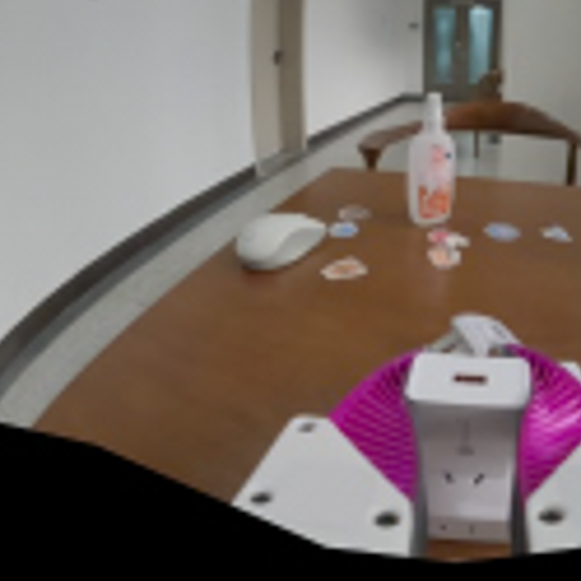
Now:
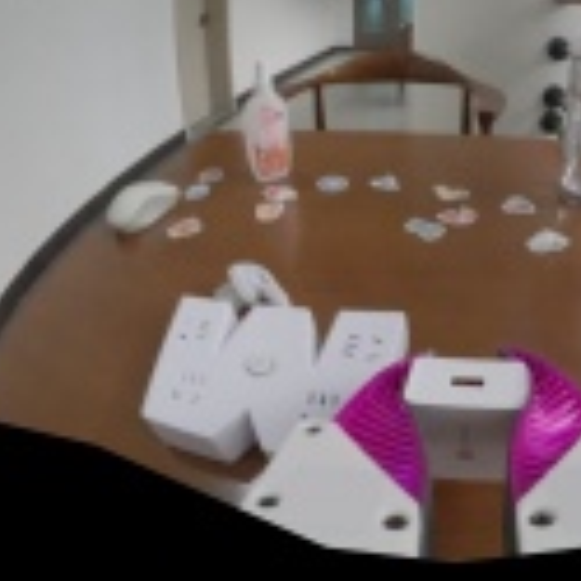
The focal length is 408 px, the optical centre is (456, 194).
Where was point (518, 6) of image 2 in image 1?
out of view
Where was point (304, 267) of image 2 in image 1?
[512, 318]
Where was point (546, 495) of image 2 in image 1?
on the gripper
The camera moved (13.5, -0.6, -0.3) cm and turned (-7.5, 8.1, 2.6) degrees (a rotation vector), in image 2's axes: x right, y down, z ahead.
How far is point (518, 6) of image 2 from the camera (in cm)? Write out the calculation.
Match in image 1: out of view, so can't triangulate
Depth ≈ 135.5 cm
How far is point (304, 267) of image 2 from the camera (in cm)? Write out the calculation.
Match in image 1: (512, 318)
Lens distortion: too large to triangulate
Depth ≈ 33.1 cm
